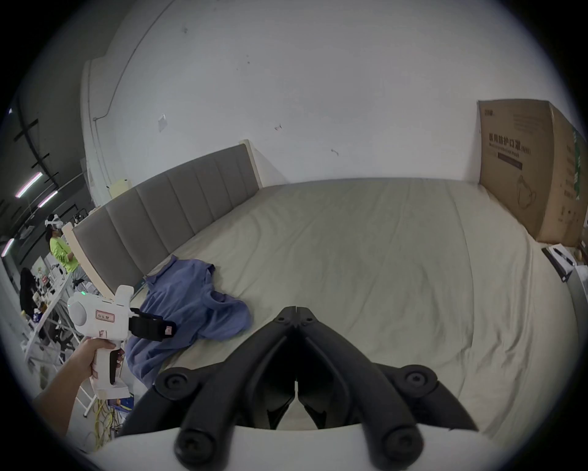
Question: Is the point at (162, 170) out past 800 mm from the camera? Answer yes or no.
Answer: Yes

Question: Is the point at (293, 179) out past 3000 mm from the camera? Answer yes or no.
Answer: No

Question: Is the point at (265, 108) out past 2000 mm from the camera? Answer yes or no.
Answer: No

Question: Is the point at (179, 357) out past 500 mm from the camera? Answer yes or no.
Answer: No

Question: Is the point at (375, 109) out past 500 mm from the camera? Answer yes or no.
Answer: Yes

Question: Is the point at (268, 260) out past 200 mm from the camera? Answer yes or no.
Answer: Yes

